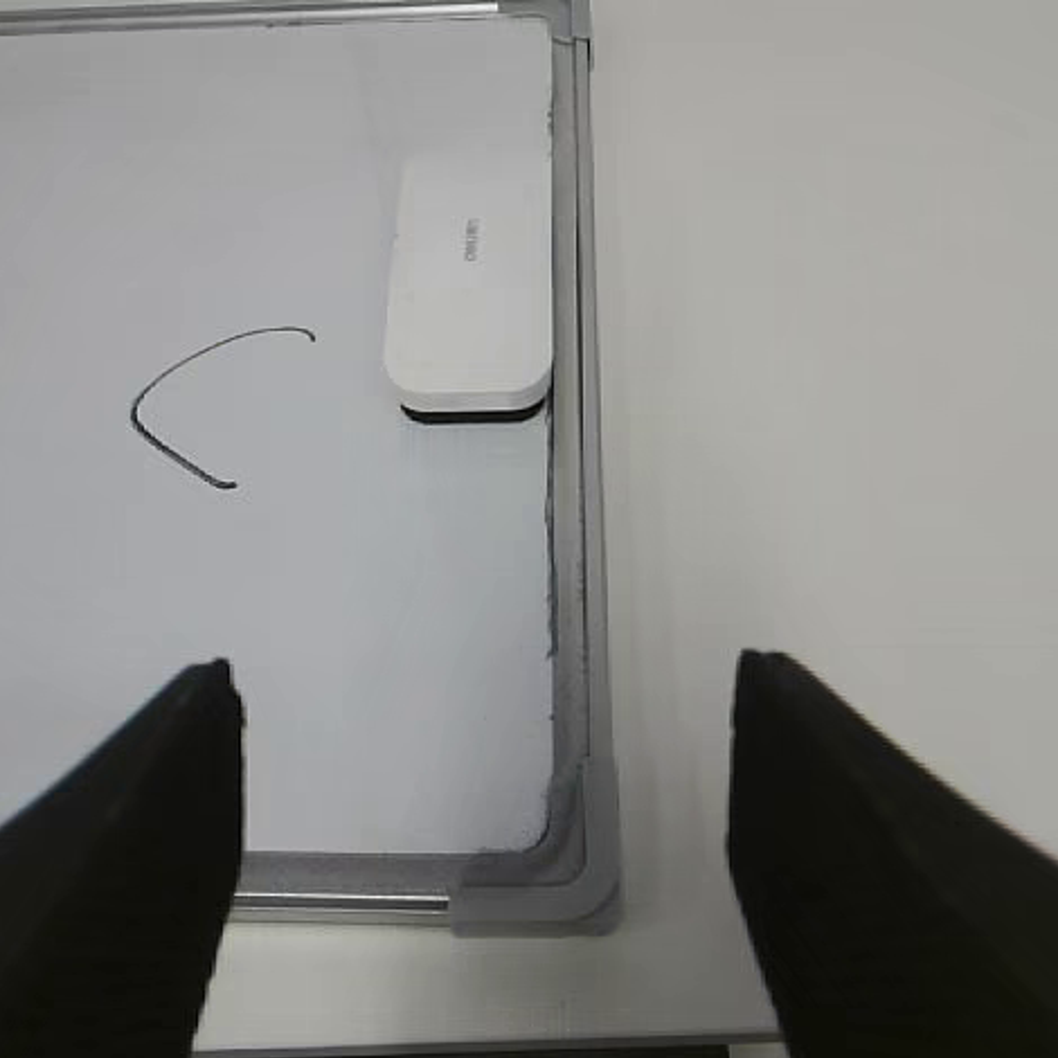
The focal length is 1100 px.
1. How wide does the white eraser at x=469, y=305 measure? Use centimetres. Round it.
The white eraser at x=469, y=305: about 6 cm.
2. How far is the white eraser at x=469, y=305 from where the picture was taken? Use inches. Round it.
Close to 16 in.
